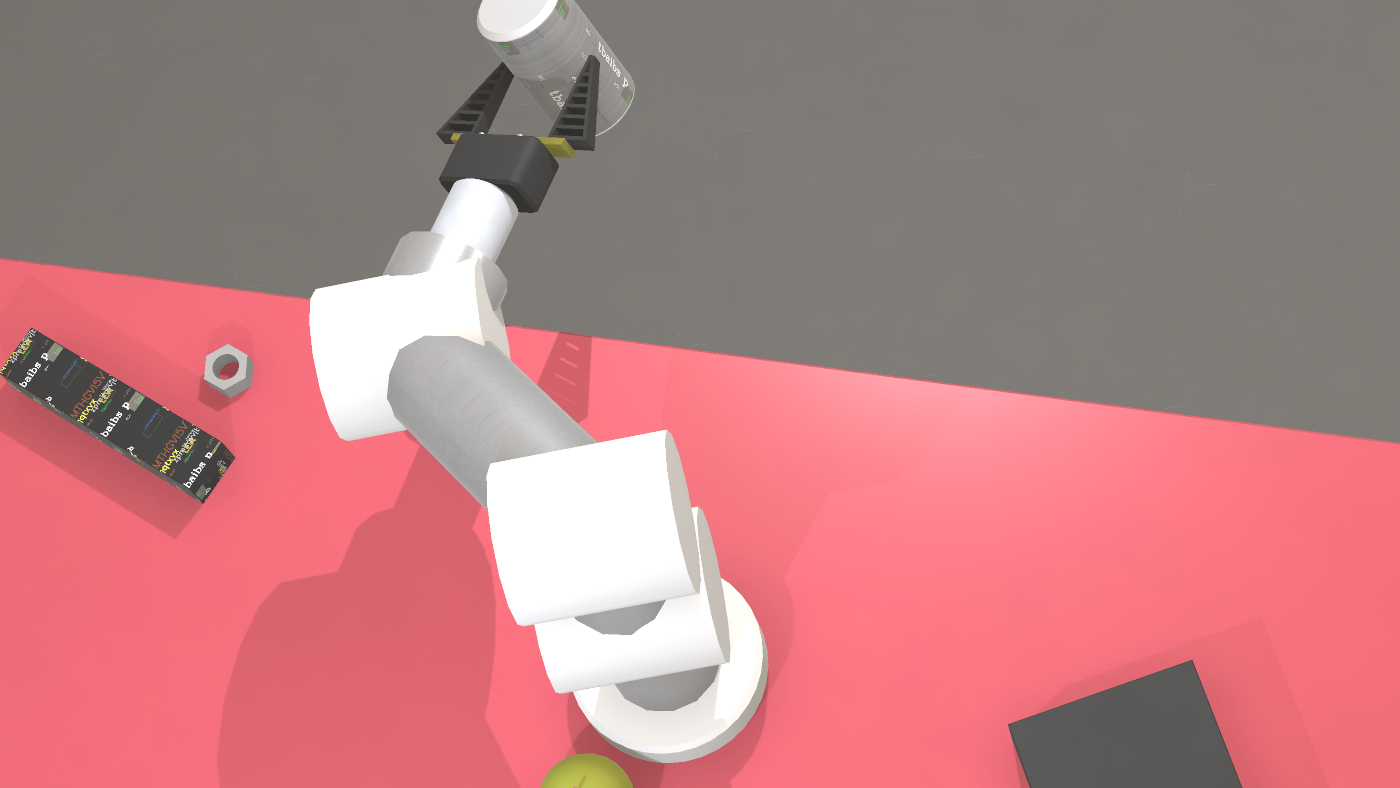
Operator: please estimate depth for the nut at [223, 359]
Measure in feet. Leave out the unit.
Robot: 7.9
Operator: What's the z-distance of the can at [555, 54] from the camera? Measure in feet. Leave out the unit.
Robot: 7.4
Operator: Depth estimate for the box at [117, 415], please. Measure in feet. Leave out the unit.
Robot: 7.8
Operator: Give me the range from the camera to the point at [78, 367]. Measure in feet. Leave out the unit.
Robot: 7.9
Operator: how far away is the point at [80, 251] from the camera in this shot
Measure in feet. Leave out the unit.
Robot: 10.9
